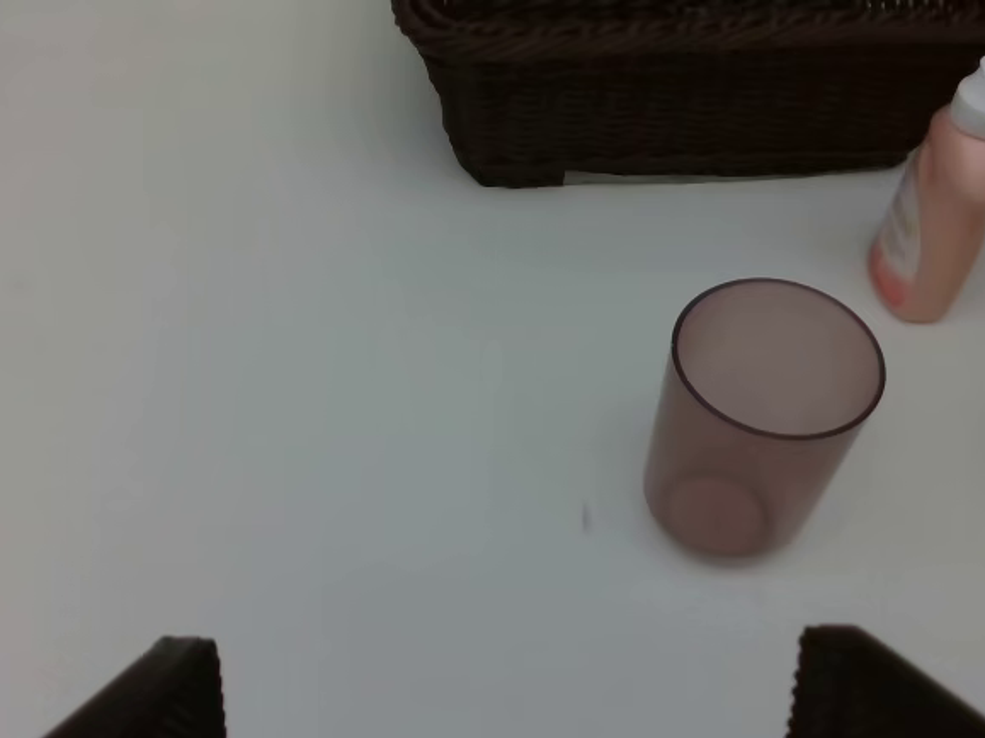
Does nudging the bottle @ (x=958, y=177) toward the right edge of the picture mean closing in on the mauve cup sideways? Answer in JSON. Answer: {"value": "no"}
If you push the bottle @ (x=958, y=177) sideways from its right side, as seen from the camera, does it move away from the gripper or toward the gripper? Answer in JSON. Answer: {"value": "toward the gripper"}
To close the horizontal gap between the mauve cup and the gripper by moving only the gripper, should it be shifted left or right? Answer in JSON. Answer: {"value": "right"}
